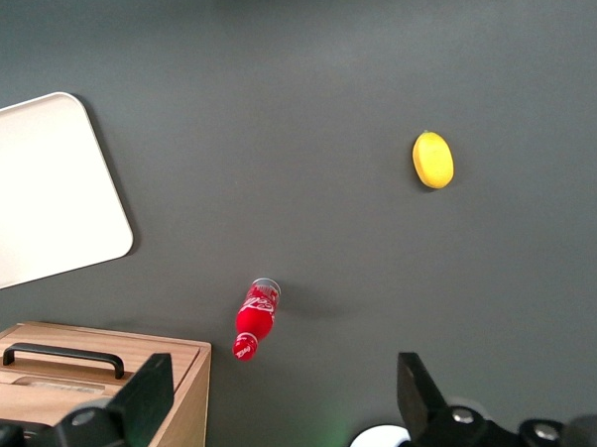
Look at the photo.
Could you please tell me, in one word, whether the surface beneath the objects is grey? Yes
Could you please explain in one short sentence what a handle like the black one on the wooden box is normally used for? It is normally used for gripping and pulling something open.
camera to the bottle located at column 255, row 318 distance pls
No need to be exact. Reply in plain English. Estimated at 52 cm.
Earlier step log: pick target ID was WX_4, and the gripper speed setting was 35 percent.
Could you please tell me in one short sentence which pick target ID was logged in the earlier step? The pick target ID logged was WX_4.
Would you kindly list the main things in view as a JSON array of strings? ["white tray", "yellow lemon-like object", "red bottle", "wooden box with black handles", "black gripper parts", "partly visible white round object"]
